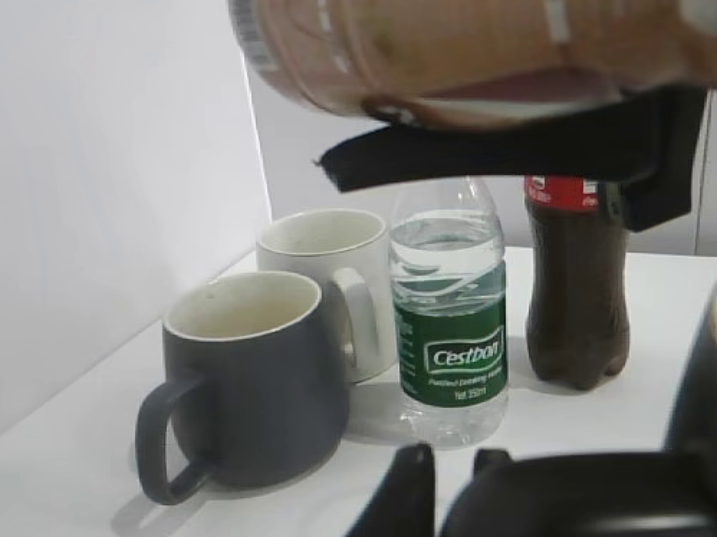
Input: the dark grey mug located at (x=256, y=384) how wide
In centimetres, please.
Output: 9.8 centimeters
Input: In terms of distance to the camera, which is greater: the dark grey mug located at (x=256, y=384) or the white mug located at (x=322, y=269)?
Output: The white mug
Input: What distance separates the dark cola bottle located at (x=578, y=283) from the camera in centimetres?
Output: 39.2 centimeters
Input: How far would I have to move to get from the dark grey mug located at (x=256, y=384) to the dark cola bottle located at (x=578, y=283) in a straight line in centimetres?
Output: 18.1 centimeters
